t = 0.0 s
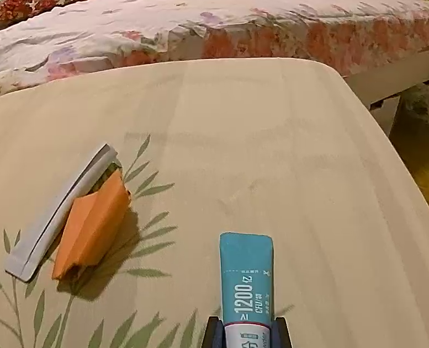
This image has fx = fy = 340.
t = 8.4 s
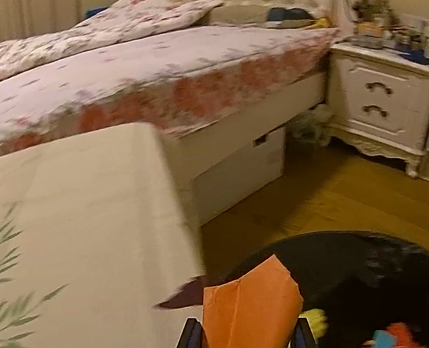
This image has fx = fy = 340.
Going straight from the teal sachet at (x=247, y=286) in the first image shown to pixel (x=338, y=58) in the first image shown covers 81 cm.
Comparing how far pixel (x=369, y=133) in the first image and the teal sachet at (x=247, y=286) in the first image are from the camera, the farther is pixel (x=369, y=133) in the first image.
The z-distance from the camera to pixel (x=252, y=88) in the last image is 111 cm.
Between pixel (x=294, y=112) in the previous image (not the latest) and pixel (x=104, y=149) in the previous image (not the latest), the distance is 13 cm.
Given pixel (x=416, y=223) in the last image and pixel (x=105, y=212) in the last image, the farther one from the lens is pixel (x=416, y=223) in the last image.
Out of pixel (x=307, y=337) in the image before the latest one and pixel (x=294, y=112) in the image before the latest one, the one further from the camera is pixel (x=294, y=112) in the image before the latest one.
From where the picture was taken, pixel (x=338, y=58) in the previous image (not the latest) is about 79 cm away.
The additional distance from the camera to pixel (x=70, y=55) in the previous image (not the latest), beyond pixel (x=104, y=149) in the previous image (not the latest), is 26 cm.
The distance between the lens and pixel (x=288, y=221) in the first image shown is 16 cm.
